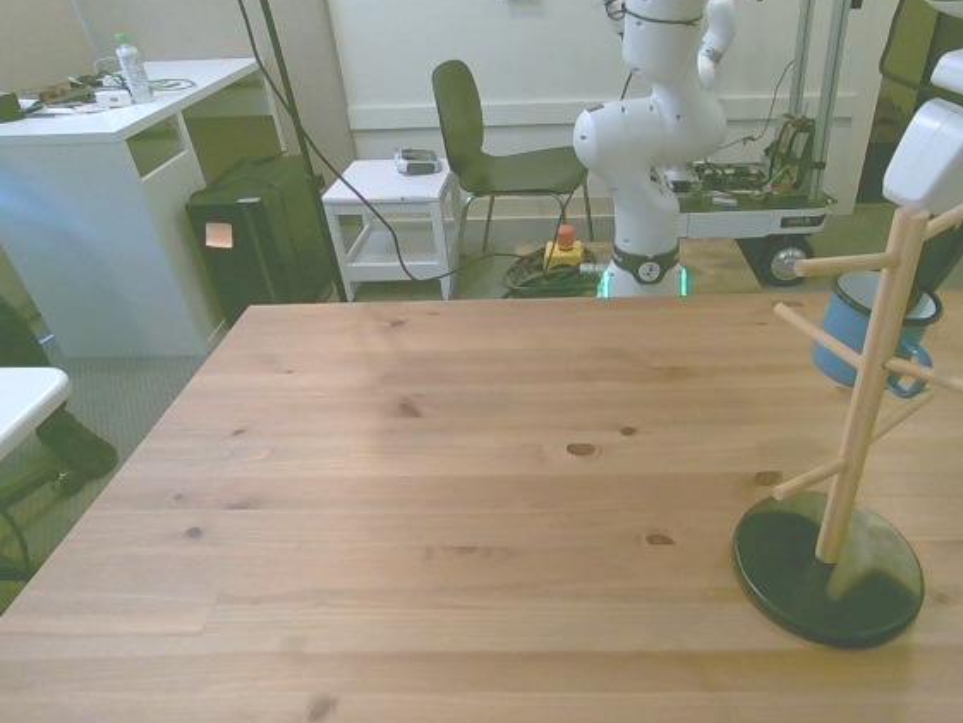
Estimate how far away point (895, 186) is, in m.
0.489
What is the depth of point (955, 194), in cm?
49.2
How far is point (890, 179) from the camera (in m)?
0.491
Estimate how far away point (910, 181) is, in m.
0.479
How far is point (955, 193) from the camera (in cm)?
49.0
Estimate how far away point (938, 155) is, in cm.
46.3
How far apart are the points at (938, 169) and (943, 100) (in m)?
0.050
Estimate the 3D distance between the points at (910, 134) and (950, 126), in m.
0.026
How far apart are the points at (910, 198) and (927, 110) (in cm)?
6.1
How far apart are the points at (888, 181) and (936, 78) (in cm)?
7.5
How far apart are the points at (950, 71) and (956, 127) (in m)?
0.043
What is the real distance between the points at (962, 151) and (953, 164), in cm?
0.9
